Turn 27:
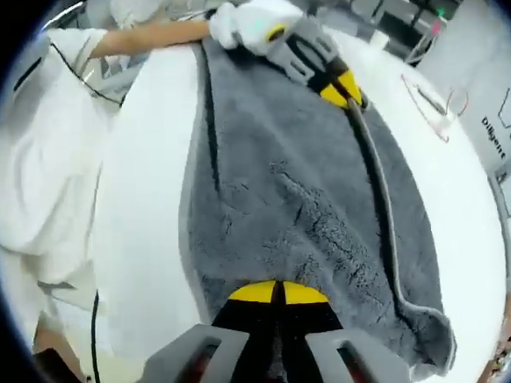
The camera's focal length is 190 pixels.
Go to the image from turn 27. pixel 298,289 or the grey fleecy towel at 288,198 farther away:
the grey fleecy towel at 288,198
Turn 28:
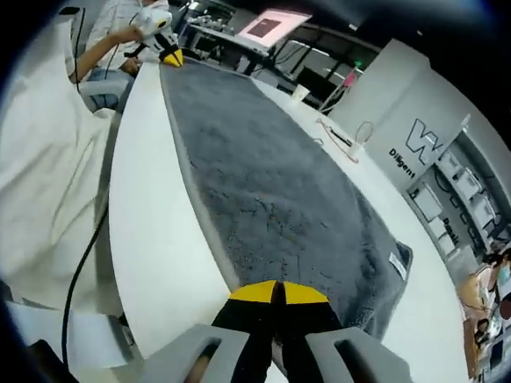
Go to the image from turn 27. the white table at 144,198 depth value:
5 inches
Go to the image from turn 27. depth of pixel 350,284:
5 inches
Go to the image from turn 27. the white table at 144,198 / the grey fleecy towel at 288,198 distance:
5 inches
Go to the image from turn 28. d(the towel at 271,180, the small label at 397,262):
10 inches
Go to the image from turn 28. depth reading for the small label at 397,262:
9 inches
